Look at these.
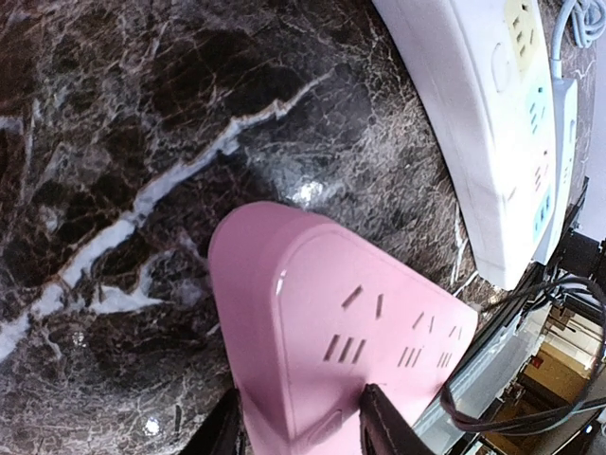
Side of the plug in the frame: right.
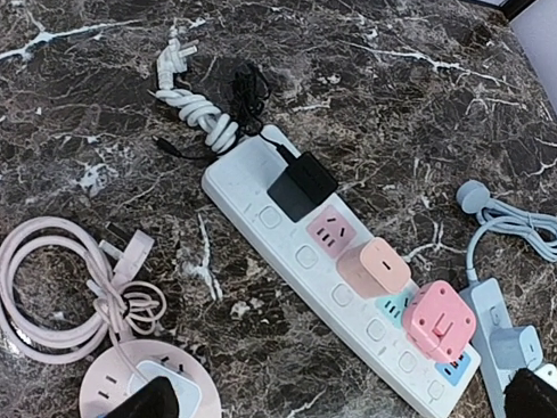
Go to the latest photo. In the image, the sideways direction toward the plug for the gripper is right.
